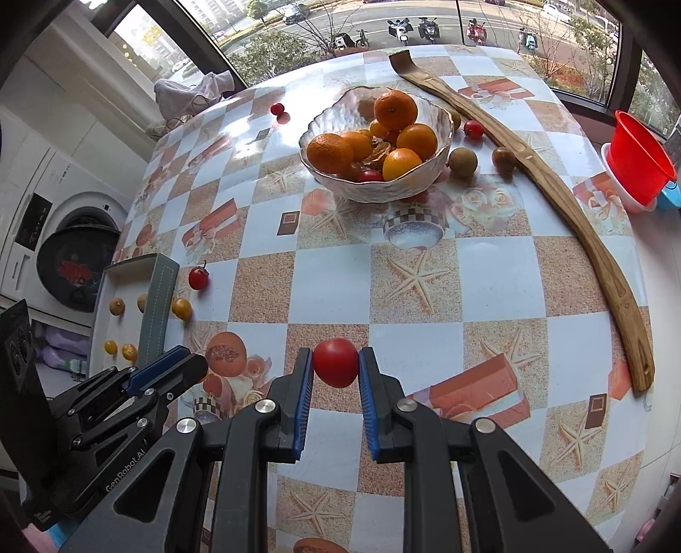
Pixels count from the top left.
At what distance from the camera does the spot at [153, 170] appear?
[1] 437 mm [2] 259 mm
[1]
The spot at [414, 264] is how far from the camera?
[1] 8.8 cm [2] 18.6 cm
[2]
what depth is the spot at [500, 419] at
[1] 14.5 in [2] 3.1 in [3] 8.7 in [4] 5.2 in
[4]
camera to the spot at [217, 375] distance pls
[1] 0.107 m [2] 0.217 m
[2]
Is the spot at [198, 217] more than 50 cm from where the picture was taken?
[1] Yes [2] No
[2]
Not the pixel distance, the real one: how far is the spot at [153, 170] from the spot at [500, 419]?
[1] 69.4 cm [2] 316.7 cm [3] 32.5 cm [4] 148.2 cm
[1]
